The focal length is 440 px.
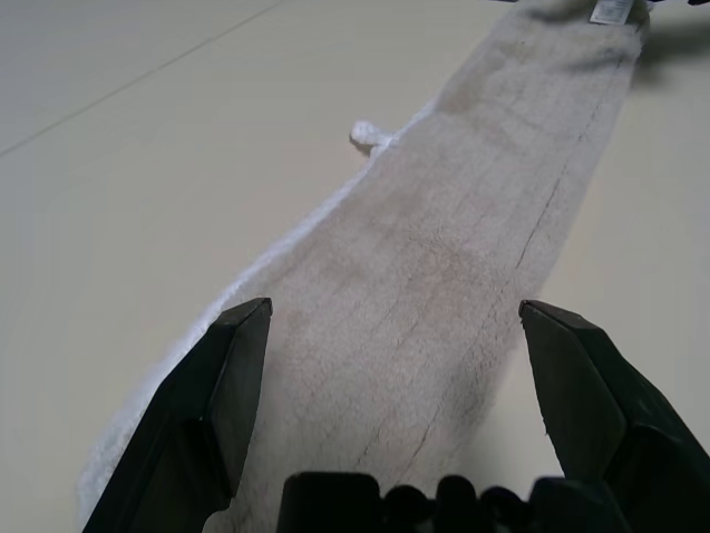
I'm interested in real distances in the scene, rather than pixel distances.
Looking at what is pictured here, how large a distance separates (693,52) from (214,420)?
0.456 m

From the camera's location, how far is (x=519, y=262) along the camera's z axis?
0.222m

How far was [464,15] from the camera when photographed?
42.6cm

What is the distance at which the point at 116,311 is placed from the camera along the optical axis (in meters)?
0.217

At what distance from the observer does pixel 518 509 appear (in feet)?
0.197

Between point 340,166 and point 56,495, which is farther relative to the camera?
point 340,166

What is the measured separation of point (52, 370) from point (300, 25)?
374 mm

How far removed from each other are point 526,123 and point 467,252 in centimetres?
13.3

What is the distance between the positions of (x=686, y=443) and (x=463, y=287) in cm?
14.5

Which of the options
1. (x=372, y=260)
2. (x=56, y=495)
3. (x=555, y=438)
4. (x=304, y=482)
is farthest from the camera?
(x=372, y=260)

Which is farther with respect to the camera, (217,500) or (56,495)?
(56,495)

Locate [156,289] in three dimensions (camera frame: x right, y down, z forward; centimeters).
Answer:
(-10.2, 1.2, 22.5)

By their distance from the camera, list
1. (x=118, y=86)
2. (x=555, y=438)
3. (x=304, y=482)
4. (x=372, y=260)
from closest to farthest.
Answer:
1. (x=304, y=482)
2. (x=555, y=438)
3. (x=372, y=260)
4. (x=118, y=86)

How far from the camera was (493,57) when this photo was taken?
367 mm

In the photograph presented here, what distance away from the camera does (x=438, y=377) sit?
0.186m

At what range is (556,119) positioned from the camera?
0.996 ft

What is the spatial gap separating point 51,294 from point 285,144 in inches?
6.50

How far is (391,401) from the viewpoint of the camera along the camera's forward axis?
18.0 centimetres

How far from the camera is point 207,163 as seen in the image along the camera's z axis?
291 mm

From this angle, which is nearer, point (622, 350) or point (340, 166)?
point (622, 350)

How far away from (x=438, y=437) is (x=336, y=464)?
41 mm

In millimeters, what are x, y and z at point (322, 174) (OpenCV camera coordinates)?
(-20, -58, 278)

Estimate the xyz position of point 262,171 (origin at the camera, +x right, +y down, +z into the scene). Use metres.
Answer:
(-0.060, -0.061, 0.283)
